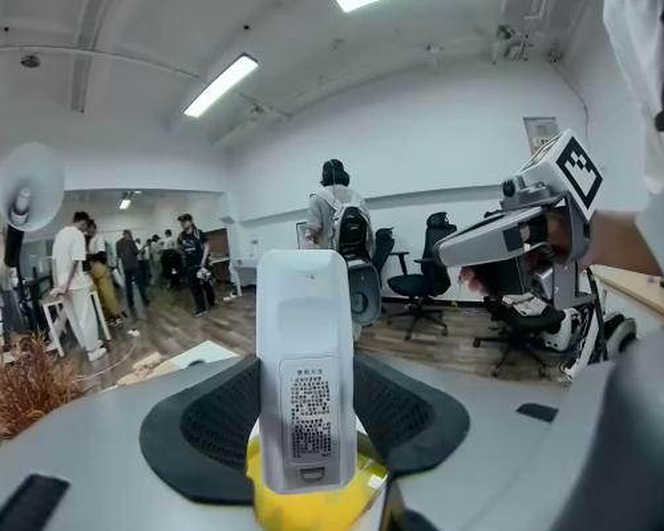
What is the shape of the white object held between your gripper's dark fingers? A rounded rectangle
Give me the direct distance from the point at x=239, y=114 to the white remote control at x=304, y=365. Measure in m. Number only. 3.86
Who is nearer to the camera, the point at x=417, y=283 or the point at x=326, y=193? point at x=326, y=193
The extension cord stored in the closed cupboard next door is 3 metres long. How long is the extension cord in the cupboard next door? The extension cord is 3 metres long.
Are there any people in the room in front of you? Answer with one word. Yes
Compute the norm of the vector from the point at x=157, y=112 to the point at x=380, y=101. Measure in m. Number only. 3.43
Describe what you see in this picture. A gripper with dark fingers holds a white object with a printed label on its back, in a bright room with office chairs, a wooden floor and several people in the background.
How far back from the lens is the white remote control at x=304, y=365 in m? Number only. 0.09
